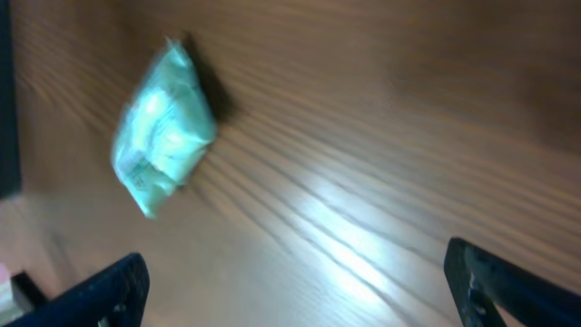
Q: Determine the additional camera distance of the spot at [411, 248] over the spot at [503, 293]. Give it in cm.
A: by 10.0 centimetres
Q: What's the length of the vector from the spot at [411, 248] to the spot at [245, 128] (cm)?
A: About 13.2 centimetres, straight-line.
Q: How far is the spot at [245, 128] from where the picture was taken (cm)?
A: The camera is 21.2 centimetres from the spot at [245, 128].
Q: Could you work out the distance between the spot at [304, 226] and the spot at [502, 244] (cm)?
A: I get 11.2 centimetres.
Q: hey which is further back, the spot at [304, 226] or the spot at [502, 244]
A: The spot at [304, 226], it's more distant.
